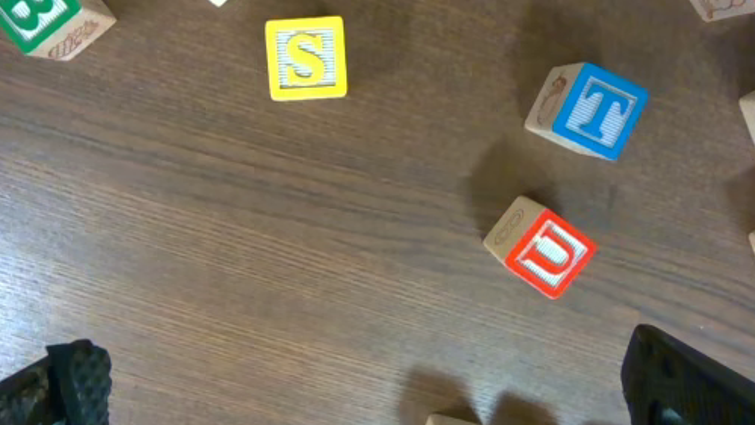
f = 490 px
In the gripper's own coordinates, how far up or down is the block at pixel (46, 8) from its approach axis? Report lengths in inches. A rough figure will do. Up: 2 inches
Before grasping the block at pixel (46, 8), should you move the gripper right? No
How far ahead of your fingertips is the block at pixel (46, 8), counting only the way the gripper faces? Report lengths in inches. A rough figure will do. 5 inches
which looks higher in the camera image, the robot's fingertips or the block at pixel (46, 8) The block at pixel (46, 8)
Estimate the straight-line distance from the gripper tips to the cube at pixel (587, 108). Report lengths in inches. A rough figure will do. 6 inches
